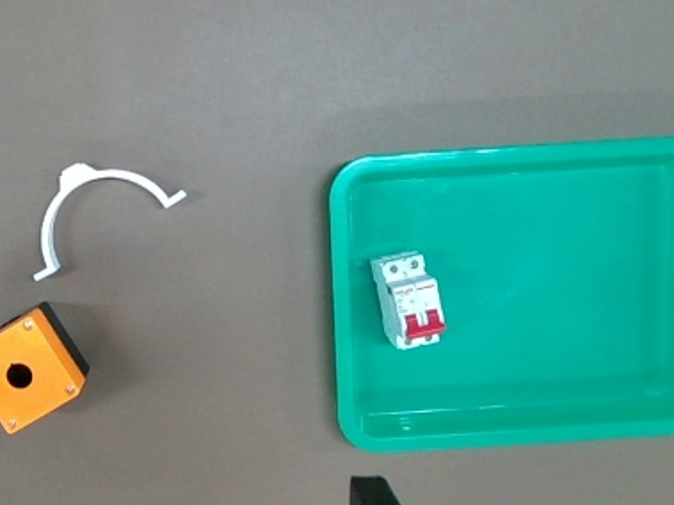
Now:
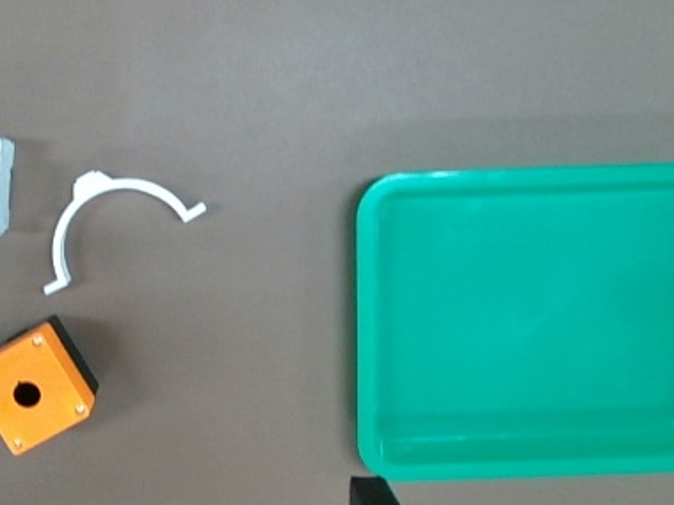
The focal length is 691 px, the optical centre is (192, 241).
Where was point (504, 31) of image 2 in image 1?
[465, 18]
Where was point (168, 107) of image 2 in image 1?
[147, 100]
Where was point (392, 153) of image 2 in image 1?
[362, 138]
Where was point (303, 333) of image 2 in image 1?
[283, 313]
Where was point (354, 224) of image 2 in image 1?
[327, 207]
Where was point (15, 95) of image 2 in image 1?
[2, 92]
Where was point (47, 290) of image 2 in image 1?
[37, 277]
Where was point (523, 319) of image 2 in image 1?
[494, 294]
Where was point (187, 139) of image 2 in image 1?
[167, 130]
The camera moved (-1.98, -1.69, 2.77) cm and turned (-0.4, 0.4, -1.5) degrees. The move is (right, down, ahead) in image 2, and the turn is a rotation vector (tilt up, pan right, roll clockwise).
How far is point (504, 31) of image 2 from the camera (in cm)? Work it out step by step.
In image 1: (465, 18)
Lens distortion: small
With the camera's turn undone = (465, 18) rotated by (0.4, -0.4, 1.5) degrees = (466, 20)
Parallax in x = 466 - 504 = -38 px
Pixels from centre = 466 - 192 = 274 px
Depth = (focal length * move right - pixels from centre * move ahead) / parallax = (691 * (-1.98) - 274 * 2.77) / (-38) = (-1368.18 - 758.98) / (-38) = -2127.16 / (-38) = 56.0 cm
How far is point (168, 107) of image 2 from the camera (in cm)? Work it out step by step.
In image 1: (147, 100)
Lens distortion: small
With the camera's turn undone = (147, 100) rotated by (0.4, -0.4, 1.5) degrees = (146, 94)
Parallax in x = 146 - 168 = -22 px
Pixels from centre = 146 - 192 = -46 px
Depth = (focal length * move right - pixels from centre * move ahead) / parallax = (691 * (-1.98) - (-46) * 2.77) / (-22) = (-1368.18 - (-127.42)) / (-22) = -1240.76 / (-22) = 56.4 cm
